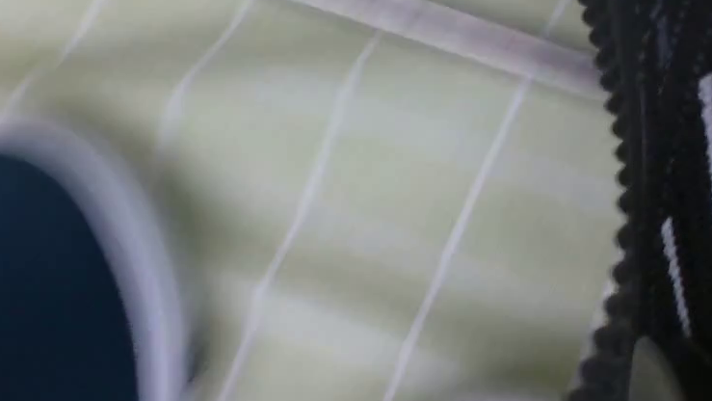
The spot at pixel 262,110 is less than 42 cm from camera, true? -> Yep
Say the depth of the spot at pixel 513,234. -> 24.9 cm, roughly.
What is the direct line distance between the spot at pixel 513,234 and the spot at pixel 539,260? -> Approximately 1.0 cm.
What's the depth to the spot at pixel 539,260? -> It's about 24.6 cm away.
Please tell me the depth of the spot at pixel 329,182 as seen from the camera. -> Close to 25.9 cm.
how far away is the spot at pixel 303,80 from the camera in this shot -> 26.4 cm.
